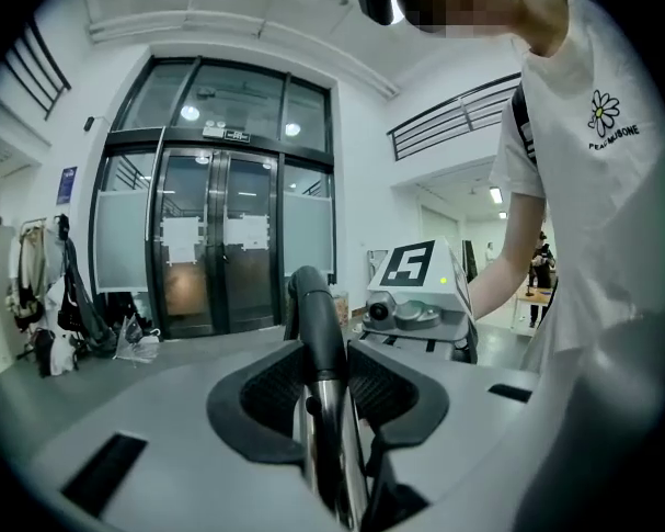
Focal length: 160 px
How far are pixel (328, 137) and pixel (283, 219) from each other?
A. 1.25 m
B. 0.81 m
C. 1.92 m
C

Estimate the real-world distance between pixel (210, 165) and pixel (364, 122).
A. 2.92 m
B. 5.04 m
A

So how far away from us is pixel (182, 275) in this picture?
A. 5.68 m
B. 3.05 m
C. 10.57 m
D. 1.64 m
D

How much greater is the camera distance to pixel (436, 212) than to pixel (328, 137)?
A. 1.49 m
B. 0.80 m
A

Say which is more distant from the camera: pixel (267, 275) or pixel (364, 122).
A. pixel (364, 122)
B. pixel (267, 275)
A

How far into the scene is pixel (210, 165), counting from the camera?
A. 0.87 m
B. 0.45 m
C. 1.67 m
C

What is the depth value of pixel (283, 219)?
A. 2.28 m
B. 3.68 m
A

